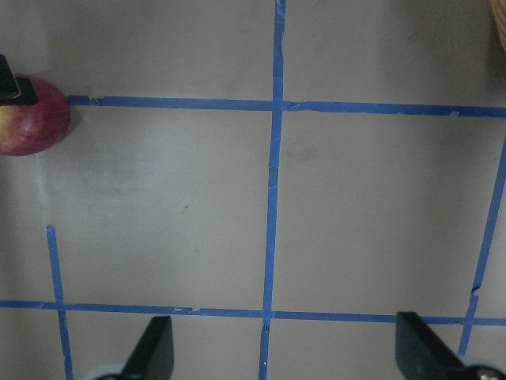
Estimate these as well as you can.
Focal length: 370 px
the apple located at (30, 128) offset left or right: Left by 207 mm.
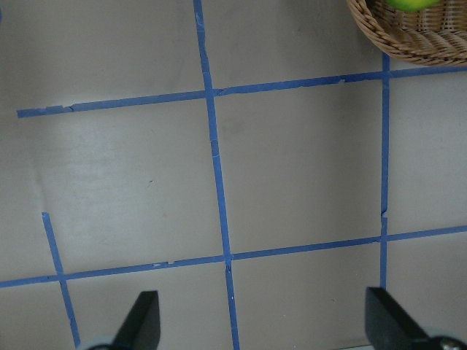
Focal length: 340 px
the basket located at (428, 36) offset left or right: Right by 226 mm.
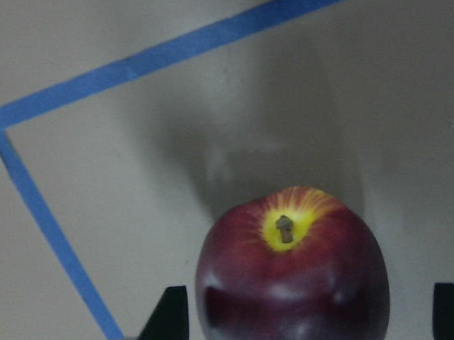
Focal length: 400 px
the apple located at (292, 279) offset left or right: Left by 7 mm.
